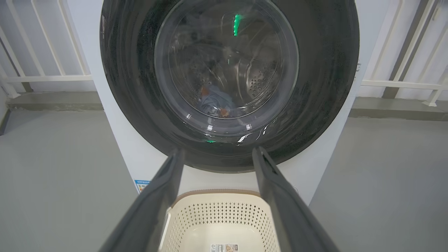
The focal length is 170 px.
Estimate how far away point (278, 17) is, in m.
0.293
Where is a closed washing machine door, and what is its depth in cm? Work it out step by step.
Pixel: (314, 88)
Opposite edges: (109, 86), (350, 86)
Span in pixels = 350 − 109 = 241 px
True span ≈ 45.7 cm
Distance from the camera = focal length × true span / span in pixels = 170 × 45.7 / 241 = 32.2 cm
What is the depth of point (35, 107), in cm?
111.8
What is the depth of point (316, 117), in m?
0.341
